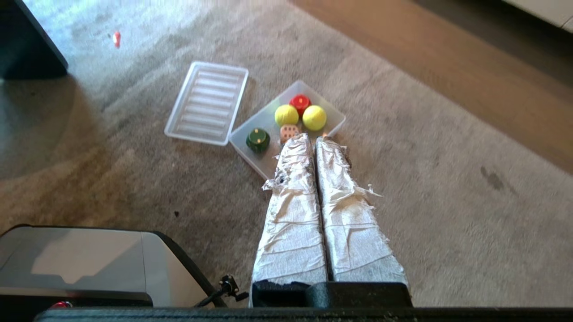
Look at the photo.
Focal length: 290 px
What's the distance from my viewpoint to the spot at pixel (500,205)?
around 74.8 cm

What's the distance from my viewpoint to the spot at pixel (488,80)?
around 90.4 cm

What's the distance from my viewpoint to the spot at pixel (189,246)?
around 69.4 cm

What's the distance from my viewpoint to the spot at pixel (416,202)?
around 74.2 cm

What's the distance from my viewpoint to the spot at pixel (224,32)?
around 96.3 cm

What's the distance from my viewpoint to the spot at pixel (506,112)?
around 85.7 cm

